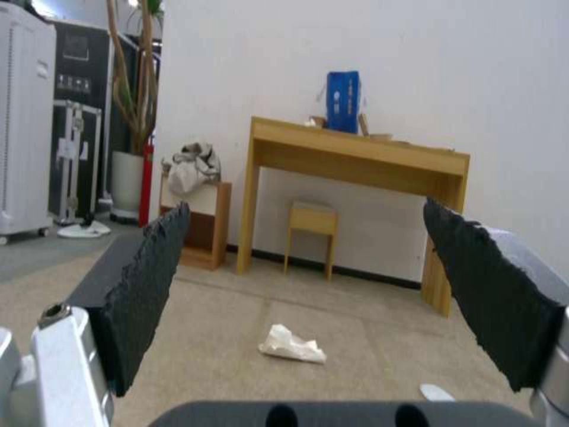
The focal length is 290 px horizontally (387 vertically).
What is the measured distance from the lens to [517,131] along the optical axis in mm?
2137

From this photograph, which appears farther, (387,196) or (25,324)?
(387,196)

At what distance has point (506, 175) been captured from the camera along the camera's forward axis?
2166mm

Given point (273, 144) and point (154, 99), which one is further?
point (154, 99)

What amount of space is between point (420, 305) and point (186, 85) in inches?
85.80

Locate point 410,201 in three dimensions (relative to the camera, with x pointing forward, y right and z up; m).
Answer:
(2.264, 0.987, 0.072)

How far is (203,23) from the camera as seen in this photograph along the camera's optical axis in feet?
7.577

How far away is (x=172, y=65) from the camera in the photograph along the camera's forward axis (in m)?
2.366

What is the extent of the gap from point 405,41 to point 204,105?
1.608 metres

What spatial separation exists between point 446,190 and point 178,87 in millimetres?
2132

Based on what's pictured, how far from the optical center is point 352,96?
1.859m

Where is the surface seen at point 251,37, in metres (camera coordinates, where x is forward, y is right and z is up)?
(2.280, -0.269, 1.046)

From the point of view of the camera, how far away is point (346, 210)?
2.308 metres

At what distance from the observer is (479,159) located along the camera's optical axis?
2179mm

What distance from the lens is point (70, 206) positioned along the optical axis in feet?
7.451

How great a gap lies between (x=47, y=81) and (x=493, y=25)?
10.162ft

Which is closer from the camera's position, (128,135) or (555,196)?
(555,196)
